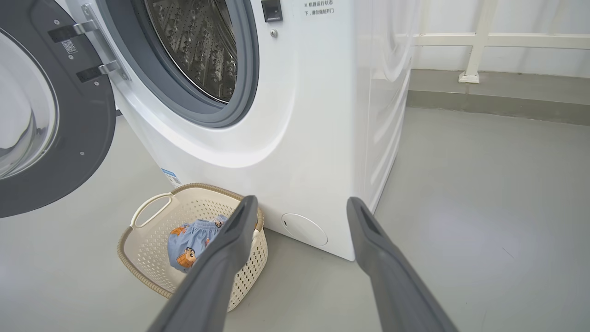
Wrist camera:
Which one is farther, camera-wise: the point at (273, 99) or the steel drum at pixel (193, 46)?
The steel drum at pixel (193, 46)
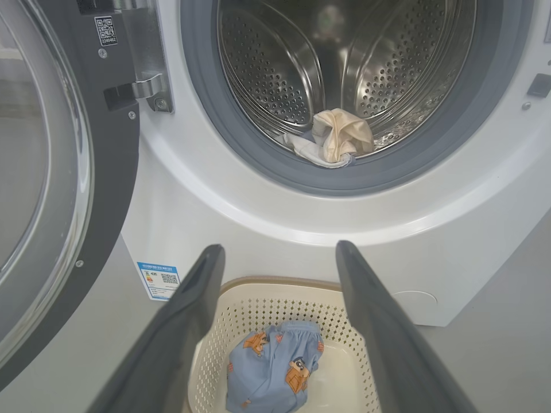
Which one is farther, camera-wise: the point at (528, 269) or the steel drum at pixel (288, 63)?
The point at (528, 269)
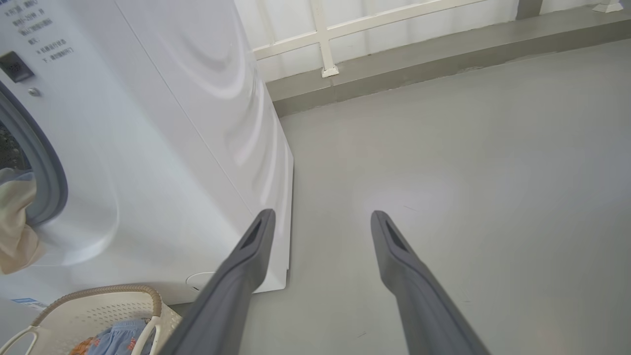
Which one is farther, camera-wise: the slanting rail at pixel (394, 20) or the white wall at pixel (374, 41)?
The white wall
